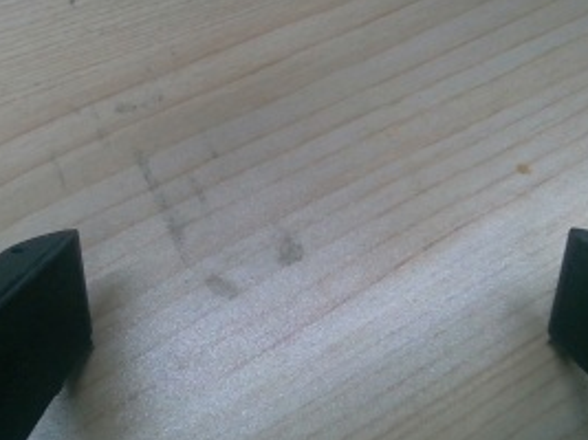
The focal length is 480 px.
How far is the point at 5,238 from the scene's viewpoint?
10.6cm

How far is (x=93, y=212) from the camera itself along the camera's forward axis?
0.110 m

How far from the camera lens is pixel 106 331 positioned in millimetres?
100

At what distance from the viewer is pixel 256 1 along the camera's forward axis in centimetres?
13.7

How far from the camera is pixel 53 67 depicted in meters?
0.124

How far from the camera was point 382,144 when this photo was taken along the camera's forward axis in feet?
0.400

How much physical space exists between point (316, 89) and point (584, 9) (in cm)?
8.5

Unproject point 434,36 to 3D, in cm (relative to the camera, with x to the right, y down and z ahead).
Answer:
(3.9, -5.2, 13.6)

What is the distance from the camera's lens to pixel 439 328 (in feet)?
0.347

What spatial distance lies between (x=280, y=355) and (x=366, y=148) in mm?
55

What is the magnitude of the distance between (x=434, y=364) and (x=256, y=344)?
38 mm

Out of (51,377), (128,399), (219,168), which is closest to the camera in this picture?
(51,377)

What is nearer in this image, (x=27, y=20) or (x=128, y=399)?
(x=128, y=399)

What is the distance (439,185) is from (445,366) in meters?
0.043

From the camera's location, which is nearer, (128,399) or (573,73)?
(128,399)

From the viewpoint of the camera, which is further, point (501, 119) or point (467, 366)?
point (501, 119)

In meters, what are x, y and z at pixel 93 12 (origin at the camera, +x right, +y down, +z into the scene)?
(-0.057, -0.059, 0.132)

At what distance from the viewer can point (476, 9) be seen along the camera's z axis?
141 millimetres

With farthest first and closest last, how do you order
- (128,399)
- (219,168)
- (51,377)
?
(219,168), (128,399), (51,377)

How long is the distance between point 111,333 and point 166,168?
41mm

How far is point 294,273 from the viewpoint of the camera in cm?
10.8

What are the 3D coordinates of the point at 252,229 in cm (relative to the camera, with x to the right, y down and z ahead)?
(-1.0, 0.2, 11.1)
